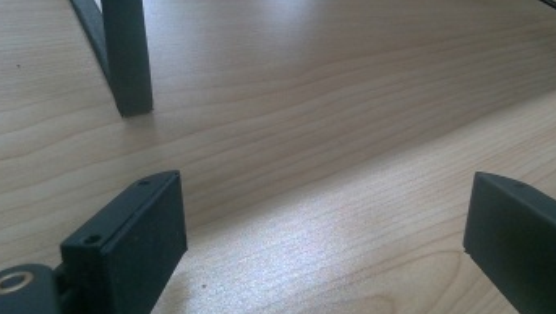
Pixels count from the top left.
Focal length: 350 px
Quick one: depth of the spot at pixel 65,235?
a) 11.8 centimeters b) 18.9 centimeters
a) 11.8 centimeters
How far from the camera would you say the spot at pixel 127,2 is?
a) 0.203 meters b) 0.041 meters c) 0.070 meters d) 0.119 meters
d) 0.119 meters
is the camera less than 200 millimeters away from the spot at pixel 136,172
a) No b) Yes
b) Yes
